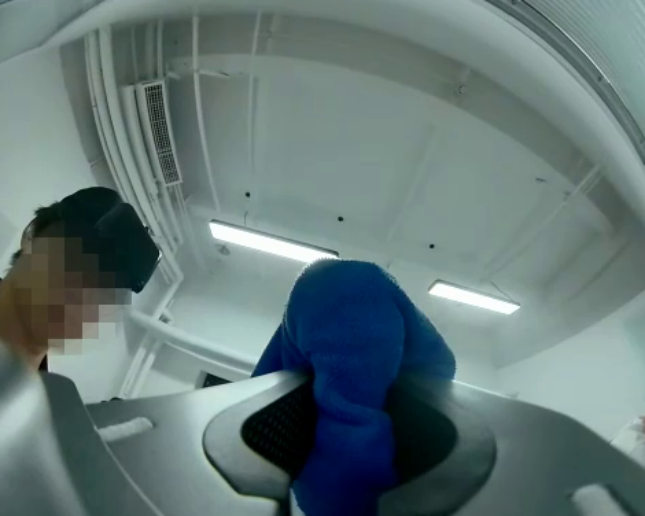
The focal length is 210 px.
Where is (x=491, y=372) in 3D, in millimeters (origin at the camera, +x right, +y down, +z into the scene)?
(2303, 1591, 2054)

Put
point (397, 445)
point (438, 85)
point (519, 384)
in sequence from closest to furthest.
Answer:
1. point (397, 445)
2. point (438, 85)
3. point (519, 384)

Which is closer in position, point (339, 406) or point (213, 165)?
point (339, 406)

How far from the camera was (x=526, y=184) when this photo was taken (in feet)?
4.076

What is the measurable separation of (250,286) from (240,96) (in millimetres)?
2179

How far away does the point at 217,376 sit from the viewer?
7.671 feet

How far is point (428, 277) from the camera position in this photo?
87.72 inches

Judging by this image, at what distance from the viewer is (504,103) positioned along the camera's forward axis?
3.127ft

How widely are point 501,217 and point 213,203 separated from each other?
304.6 centimetres

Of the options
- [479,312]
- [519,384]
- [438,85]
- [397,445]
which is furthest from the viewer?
[479,312]

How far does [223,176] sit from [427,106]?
1996 millimetres

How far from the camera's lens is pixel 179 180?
151.2 cm

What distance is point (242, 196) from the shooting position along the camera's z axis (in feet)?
7.243

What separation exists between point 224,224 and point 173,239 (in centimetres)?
111.4

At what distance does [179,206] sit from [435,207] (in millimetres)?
2661

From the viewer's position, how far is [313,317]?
8.6cm

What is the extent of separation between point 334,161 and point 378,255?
3.616 feet

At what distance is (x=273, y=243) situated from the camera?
176.6 cm

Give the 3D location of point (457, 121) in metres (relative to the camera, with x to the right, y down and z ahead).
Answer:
(0.955, -1.032, 1.185)

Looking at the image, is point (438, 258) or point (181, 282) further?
point (181, 282)

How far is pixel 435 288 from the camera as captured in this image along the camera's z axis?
5.136ft

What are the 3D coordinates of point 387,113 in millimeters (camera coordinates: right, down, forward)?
(454, -1093, 1336)

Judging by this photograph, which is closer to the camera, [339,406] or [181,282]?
[339,406]
